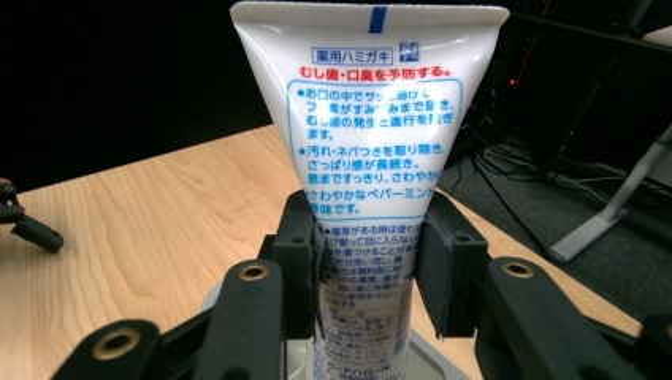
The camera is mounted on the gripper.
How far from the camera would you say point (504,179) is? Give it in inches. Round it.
68
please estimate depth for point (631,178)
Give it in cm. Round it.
134
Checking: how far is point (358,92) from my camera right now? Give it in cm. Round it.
8
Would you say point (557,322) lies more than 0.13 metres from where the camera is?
No.
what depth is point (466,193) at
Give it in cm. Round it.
163
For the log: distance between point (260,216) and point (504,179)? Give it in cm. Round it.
164
